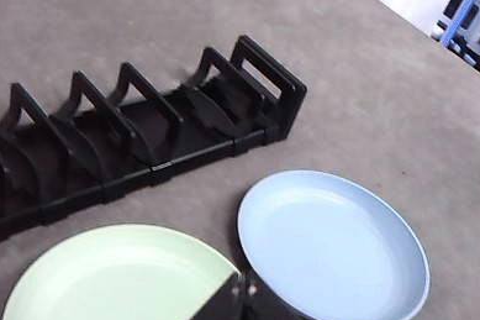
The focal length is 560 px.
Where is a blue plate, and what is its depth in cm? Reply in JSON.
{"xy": [323, 240], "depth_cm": 58.6}
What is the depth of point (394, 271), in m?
0.580
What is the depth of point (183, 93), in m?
0.671
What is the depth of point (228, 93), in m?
0.694
